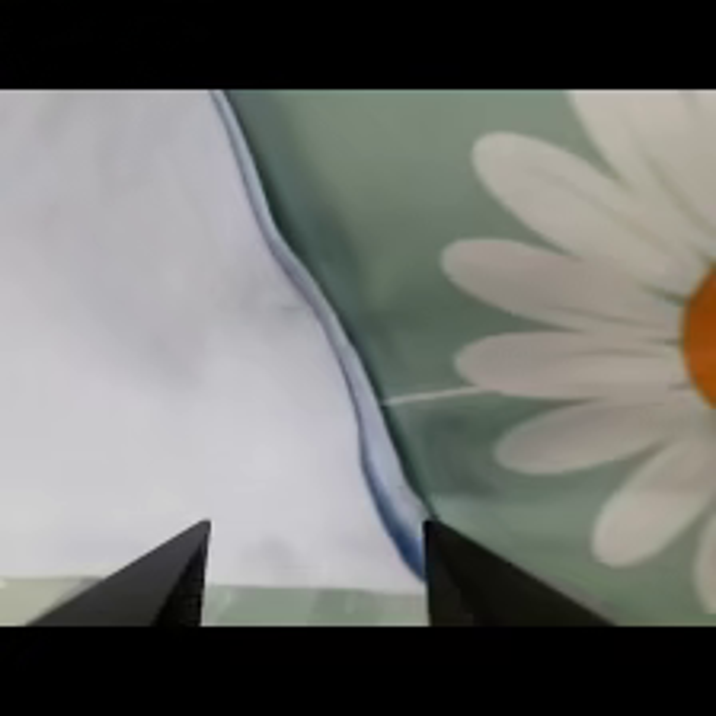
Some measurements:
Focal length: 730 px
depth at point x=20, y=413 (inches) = 10
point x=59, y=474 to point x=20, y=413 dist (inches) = 1
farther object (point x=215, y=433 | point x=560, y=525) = point x=215, y=433
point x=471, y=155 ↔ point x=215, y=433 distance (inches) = 4
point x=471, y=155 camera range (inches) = 5
